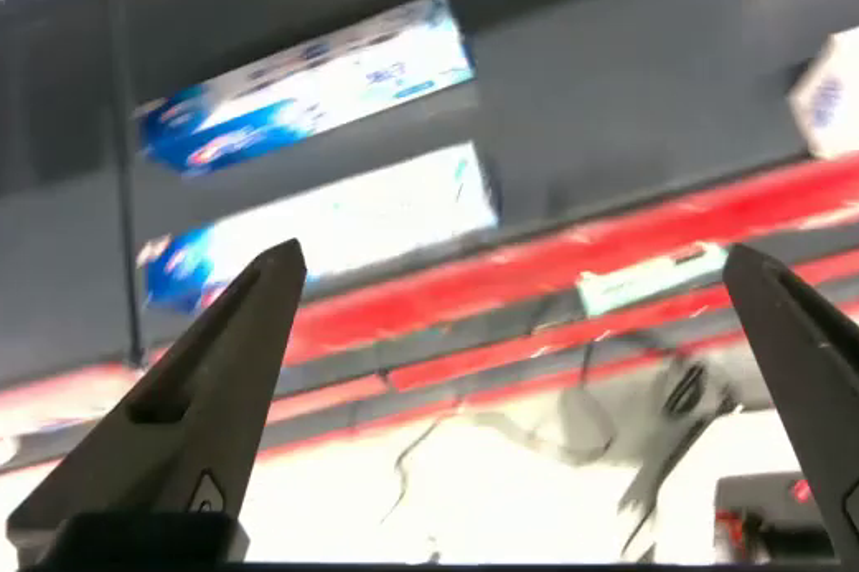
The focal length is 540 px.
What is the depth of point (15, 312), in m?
0.353
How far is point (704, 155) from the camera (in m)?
0.295
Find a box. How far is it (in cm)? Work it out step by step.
Location: (384, 61)
Opposite edges: (146, 148), (459, 34)
Size in pixels = sqrt((459 - 146)^2 + (148 - 34)^2) = 333 px
Physical size ≈ 19.8 cm
Depth = focal length * physical size / size in pixels = 540 * 19.8 / 333 = 32.1 cm
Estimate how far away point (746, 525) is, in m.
0.870
